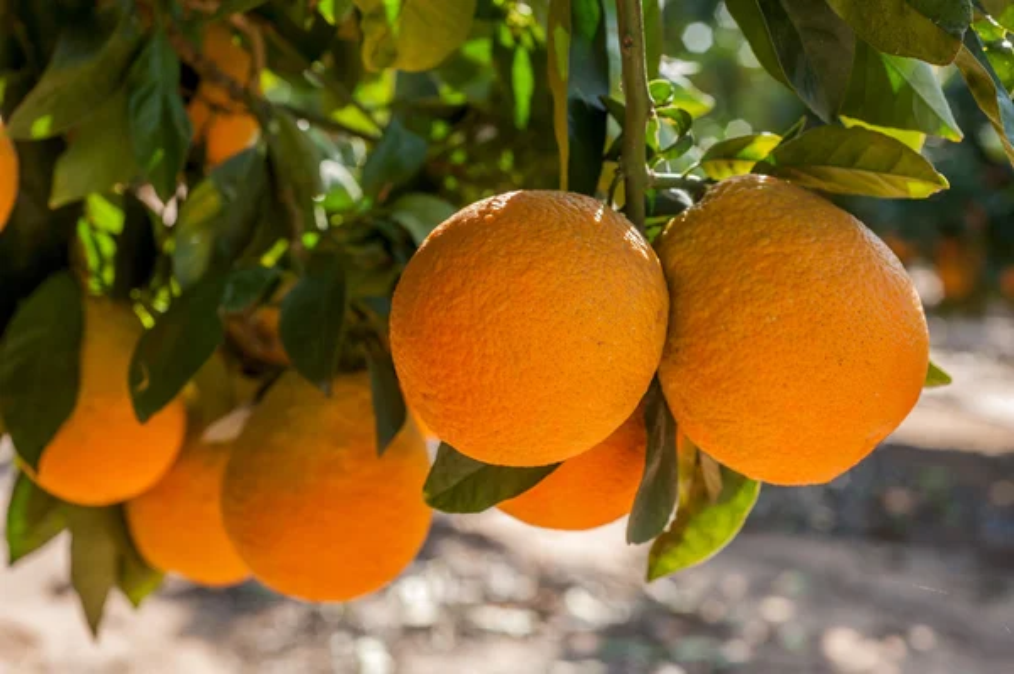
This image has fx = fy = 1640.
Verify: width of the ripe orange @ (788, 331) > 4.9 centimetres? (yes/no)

yes

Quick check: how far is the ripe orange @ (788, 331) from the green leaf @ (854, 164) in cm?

Straight line: 6.0 centimetres.

